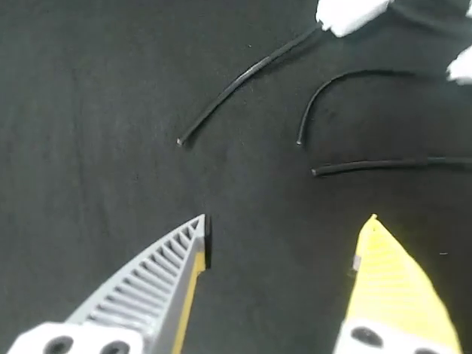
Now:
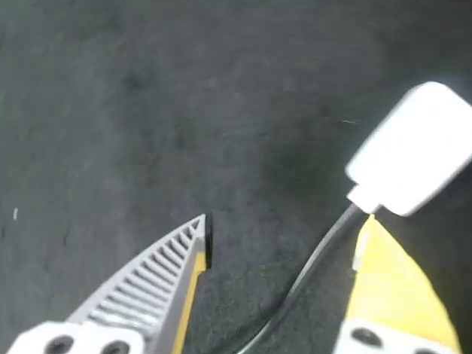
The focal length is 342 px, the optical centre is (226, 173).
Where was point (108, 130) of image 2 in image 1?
hidden
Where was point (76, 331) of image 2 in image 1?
on the gripper
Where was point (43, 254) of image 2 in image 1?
out of view
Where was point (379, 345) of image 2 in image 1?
on the gripper
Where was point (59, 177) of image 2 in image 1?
hidden
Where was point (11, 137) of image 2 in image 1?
[6, 306]
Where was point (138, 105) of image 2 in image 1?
hidden
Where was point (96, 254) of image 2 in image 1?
out of view
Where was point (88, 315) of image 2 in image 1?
on the gripper
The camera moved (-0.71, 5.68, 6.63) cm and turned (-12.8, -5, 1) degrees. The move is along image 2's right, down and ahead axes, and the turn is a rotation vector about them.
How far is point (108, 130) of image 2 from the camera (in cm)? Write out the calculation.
Same point in image 1: hidden, so can't triangulate
Depth ≈ 17.8 cm
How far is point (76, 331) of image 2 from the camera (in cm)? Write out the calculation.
Same point in image 1: it moves with the camera, so can't triangulate
Depth ≈ 7.3 cm
